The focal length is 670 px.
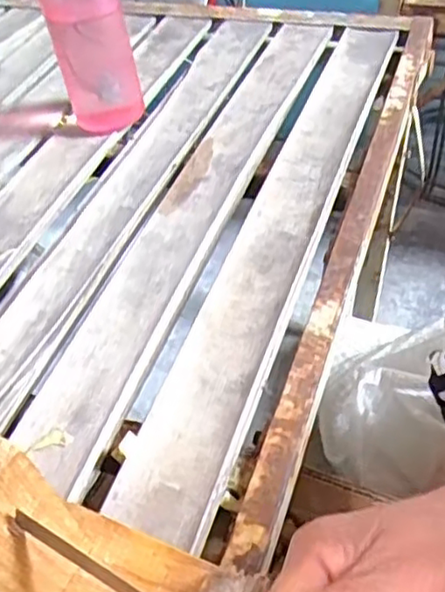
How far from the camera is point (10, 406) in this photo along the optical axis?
42.3 centimetres

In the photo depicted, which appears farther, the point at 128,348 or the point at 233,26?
the point at 233,26

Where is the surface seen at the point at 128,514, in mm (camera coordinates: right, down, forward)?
(-51, 120, 367)

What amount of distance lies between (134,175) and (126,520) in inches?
12.33

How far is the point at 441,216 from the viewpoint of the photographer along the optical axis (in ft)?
3.752

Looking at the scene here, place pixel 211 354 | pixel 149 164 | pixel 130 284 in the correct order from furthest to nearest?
pixel 149 164
pixel 130 284
pixel 211 354

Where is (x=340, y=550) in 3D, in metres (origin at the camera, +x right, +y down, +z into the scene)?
(0.040, 0.086, 0.227)

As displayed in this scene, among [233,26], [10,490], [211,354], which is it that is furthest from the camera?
[233,26]

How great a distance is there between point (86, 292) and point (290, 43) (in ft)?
1.336

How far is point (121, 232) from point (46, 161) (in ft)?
0.431

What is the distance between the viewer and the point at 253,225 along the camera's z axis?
1.704ft

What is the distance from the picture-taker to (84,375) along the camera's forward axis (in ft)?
1.418

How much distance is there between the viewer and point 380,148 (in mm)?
590

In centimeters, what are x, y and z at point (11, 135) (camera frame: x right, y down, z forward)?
(-20.2, -15.3, 64.6)

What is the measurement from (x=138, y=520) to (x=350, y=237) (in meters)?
0.263

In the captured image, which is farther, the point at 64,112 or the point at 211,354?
the point at 64,112

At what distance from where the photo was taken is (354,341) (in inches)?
33.46

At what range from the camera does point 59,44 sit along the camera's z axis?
23.05 inches

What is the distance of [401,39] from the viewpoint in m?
0.750

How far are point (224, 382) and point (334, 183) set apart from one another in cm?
21.3

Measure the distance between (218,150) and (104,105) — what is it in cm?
11.4

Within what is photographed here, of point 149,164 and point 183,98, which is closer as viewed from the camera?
point 149,164

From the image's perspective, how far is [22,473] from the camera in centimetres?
25.9
